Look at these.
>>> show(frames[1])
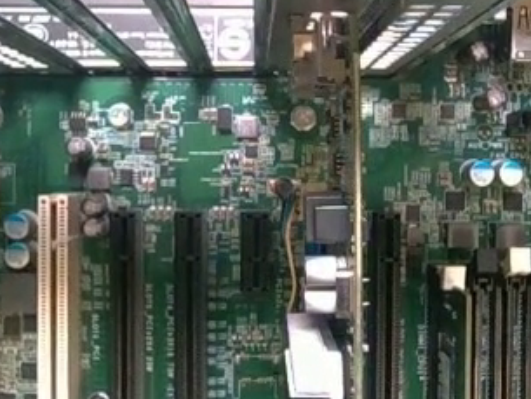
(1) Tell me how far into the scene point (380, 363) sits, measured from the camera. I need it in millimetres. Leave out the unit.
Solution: 221
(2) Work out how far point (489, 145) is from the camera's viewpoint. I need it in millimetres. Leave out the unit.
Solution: 221
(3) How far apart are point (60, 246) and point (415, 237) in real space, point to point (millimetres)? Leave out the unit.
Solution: 111
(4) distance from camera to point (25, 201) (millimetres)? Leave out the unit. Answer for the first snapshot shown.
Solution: 218
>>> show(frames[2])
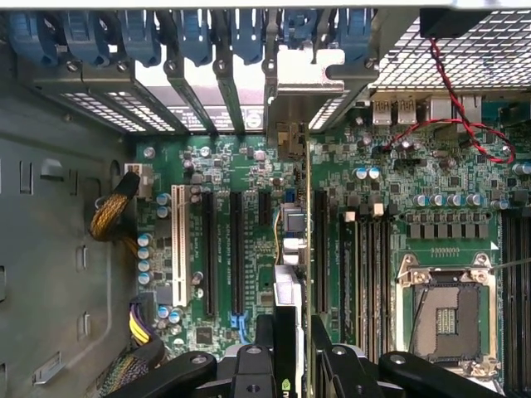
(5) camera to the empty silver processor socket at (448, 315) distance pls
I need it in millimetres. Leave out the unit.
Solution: 243
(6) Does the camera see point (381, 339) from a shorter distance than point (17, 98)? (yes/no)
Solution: no
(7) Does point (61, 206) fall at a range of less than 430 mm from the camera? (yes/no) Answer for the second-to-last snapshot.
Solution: yes
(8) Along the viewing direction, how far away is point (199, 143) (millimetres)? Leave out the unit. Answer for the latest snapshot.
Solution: 243
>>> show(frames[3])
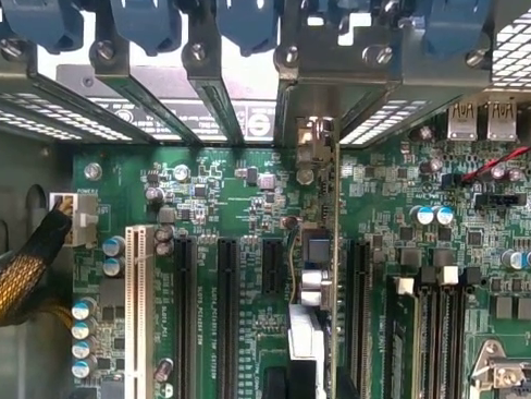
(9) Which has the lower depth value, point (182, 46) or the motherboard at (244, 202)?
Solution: point (182, 46)
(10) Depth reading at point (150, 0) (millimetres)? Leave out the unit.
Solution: 82
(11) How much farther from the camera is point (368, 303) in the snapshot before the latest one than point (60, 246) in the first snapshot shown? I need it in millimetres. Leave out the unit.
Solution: 36
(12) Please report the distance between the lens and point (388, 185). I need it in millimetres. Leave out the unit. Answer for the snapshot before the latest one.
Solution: 245
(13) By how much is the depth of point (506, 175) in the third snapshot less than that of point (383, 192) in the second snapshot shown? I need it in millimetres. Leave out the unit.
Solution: 50
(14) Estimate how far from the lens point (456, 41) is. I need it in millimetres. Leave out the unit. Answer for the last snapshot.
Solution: 86
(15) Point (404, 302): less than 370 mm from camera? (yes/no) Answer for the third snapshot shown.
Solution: yes
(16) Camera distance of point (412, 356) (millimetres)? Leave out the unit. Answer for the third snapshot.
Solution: 193
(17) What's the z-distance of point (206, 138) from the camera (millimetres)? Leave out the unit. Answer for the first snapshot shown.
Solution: 219
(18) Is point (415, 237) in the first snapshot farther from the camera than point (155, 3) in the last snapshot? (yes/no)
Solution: yes
